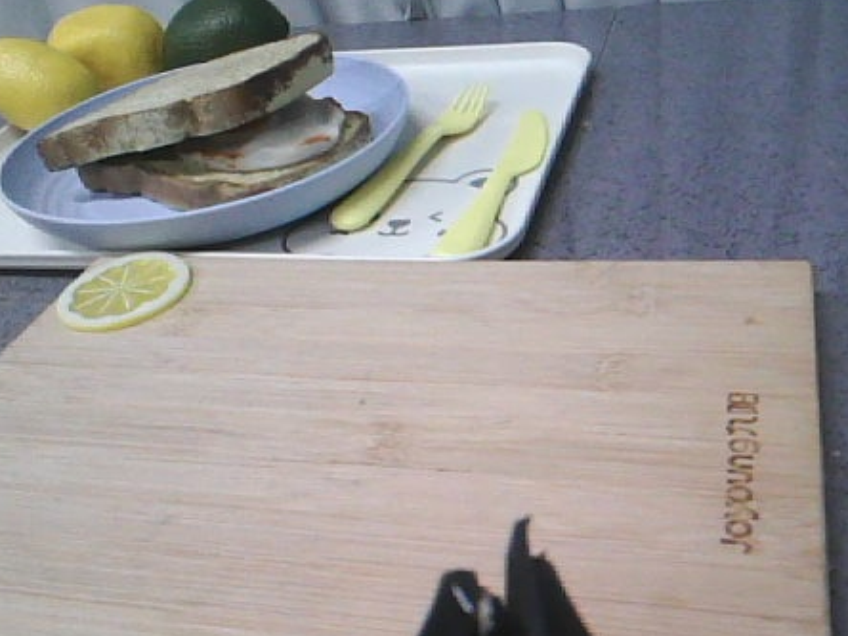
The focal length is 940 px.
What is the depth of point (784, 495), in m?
0.280
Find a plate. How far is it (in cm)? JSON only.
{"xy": [54, 201], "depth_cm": 52.0}
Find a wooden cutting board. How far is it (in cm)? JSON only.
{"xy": [165, 554], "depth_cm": 29.6}
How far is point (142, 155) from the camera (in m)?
0.494
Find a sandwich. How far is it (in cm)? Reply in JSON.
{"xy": [218, 130], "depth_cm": 45.7}
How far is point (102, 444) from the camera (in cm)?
34.5
